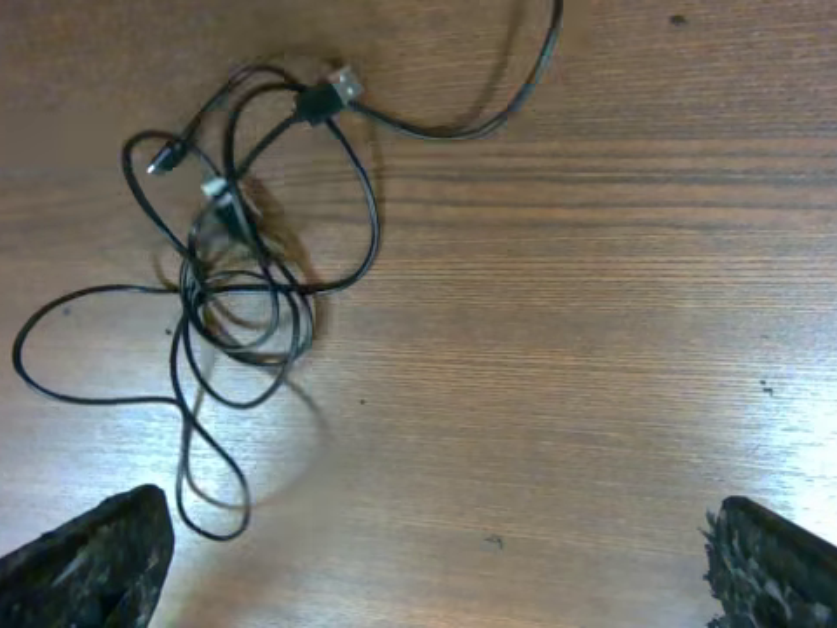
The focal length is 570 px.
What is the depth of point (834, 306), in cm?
23.9
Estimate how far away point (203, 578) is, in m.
0.386
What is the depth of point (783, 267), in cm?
23.9
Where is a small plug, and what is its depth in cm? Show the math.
Pixel: (325, 98)
Edge pixels: (298, 116), (356, 80)
Size in pixels = sqrt((356 - 298)^2 + (116 - 80)^2) = 68 px
Actual size ≈ 3.1 cm
Distance from the camera = focal length * actual size / size in pixels = 570 * 3.1 / 68 = 26.0 cm
